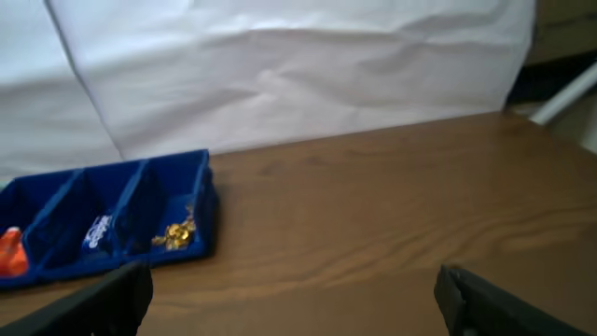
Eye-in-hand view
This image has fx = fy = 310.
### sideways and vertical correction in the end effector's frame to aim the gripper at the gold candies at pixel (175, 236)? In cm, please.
left: 16.7 cm, then down: 19.7 cm

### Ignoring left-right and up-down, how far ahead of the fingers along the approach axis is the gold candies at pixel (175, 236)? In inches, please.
approx. 9.5 in

